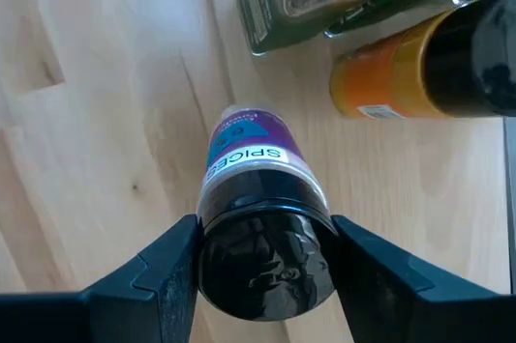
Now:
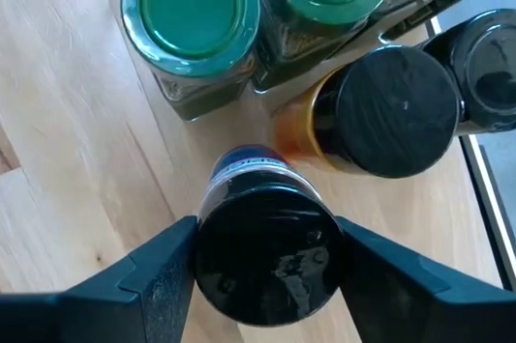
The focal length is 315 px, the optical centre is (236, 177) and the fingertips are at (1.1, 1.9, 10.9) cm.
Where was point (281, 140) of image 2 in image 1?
[347, 86]
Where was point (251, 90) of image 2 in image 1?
[322, 32]
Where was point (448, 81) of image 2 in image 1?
out of view
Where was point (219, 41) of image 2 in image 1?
out of view
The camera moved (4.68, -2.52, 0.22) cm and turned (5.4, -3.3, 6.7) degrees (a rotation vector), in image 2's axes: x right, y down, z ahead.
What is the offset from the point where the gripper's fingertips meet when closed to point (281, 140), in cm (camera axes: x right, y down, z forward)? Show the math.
Match in image 1: (347, 86)
Lens distortion: small
Corrected for the turn = (347, 86) rotated by (-5.4, 3.3, -6.7) degrees = (355, 103)
Disparity in x = 355 - 281 = 74 px
Pixels from centre = 355 - 236 = 119 px
Depth = (focal length · move right - pixels from centre · move ahead) / disparity = (315 · 4.68 - 119 · 0.22) / 74 = (1474.2 - 26.18) / 74 = 1448.02 / 74 = 19.6 cm
Right of the camera = (x - centre x) · depth / focal length = (281 - 236) · 19.6 / 315 = 2.8 cm
Down from the camera = (y - centre y) · depth / focal length = (140 - 177) · 19.6 / 315 = -2.3 cm
From the fingertips = (right, down, depth) - fingertips = (2.8, -2.3, 19.6) - (1.1, 1.9, 10.9) = (1.7, -4.2, 8.7) cm
Between the fingers? no
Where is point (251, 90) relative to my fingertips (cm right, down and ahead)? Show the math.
Match in image 1: (322, 32)
Lens distortion: small
Corrected for the turn = (322, 32) rotated by (-5.4, 3.3, -6.7) degrees = (322, 55)
Disparity in x = 322 - 251 = 71 px
Pixels from centre = 322 - 236 = 86 px
Depth = (focal length · move right - pixels from centre · move ahead) / disparity = (315 · 4.68 - 86 · 0.22) / 71 = (1474.2 - 18.92) / 71 = 1455.28 / 71 = 20.5 cm
Right of the camera = (x - centre x) · depth / focal length = (251 - 236) · 20.5 / 315 = 1.0 cm
Down from the camera = (y - centre y) · depth / focal length = (90 - 177) · 20.5 / 315 = -5.7 cm
From the fingertips = (right, down, depth) - fingertips = (1.0, -5.7, 20.5) - (1.1, 1.9, 10.9) = (-0.1, -7.6, 9.6) cm
Between the fingers? no
